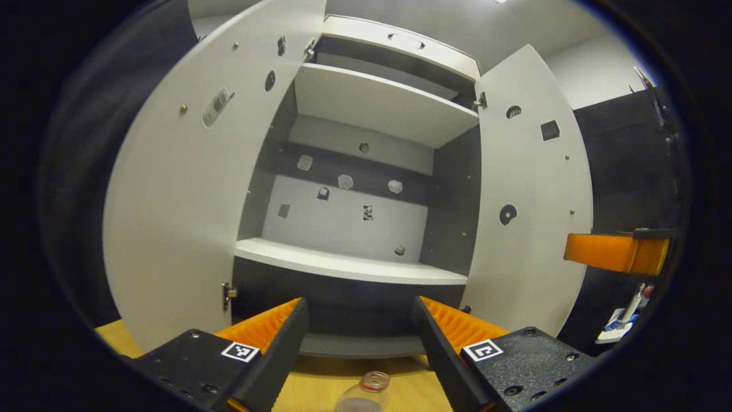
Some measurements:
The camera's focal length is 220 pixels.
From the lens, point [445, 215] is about 57.1 cm away.
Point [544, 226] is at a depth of 24.9 cm.
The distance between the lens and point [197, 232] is 17.8 cm.
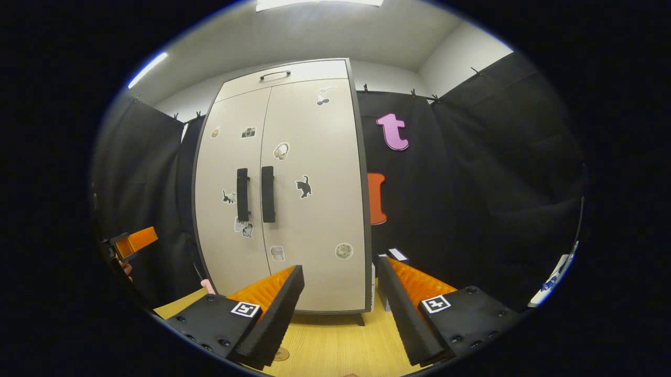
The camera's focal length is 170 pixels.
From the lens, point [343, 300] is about 37.0 cm away.
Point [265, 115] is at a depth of 39.9 cm.
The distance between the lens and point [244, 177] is 37.2 cm.
